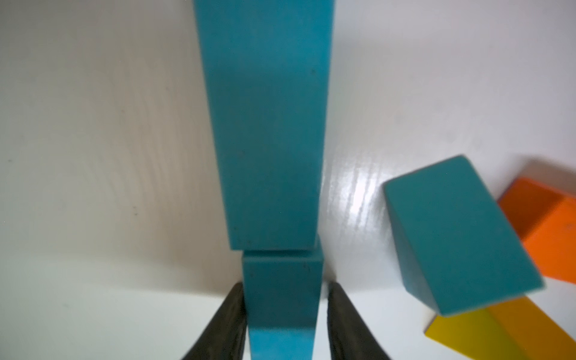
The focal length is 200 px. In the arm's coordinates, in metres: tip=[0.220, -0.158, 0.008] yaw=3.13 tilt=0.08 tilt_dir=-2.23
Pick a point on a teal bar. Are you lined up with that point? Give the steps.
Teal bar: pixel (280, 296)
Where the gripper would land: (287, 293)
Offset right in the image ≈ -0.003 m
Offset up in the image ≈ 0.015 m
Image right, in the arm's axes = (cos(yaw), sin(yaw)) = (cos(3.13), sin(3.13)) = (-1.000, 0.012)
Image up, in the arm's axes = (-sin(yaw), cos(yaw)) = (-0.012, -1.000)
Move = offset right × image right + offset up × image up = -0.003 × (-1.000, 0.012) + 0.015 × (-0.012, -1.000) = (0.003, -0.015) m
New position = tip + move = (0.220, -0.158) + (0.003, -0.015) = (0.223, -0.173) m
Length of the move = √(0.003² + (-0.015)²) = 0.015 m
Lined up (within 0.02 m)? 0.015 < 0.02, so yes
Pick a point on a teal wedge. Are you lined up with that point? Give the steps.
Teal wedge: pixel (461, 236)
Where the gripper would land: (287, 293)
Offset right in the image ≈ 0.056 m
Offset up in the image ≈ 0.043 m
Image right, in the arm's axes = (cos(yaw), sin(yaw)) = (cos(3.13), sin(3.13)) = (-1.000, 0.012)
Image up, in the arm's axes = (-sin(yaw), cos(yaw)) = (-0.012, -1.000)
Move = offset right × image right + offset up × image up = 0.056 × (-1.000, 0.012) + 0.043 × (-0.012, -1.000) = (-0.057, -0.042) m
New position = tip + move = (0.220, -0.158) + (-0.057, -0.042) = (0.163, -0.200) m
Length of the move = √((-0.057)² + (-0.042)²) = 0.071 m
Lined up (within 0.02 m)? 0.071 ≥ 0.02, so no
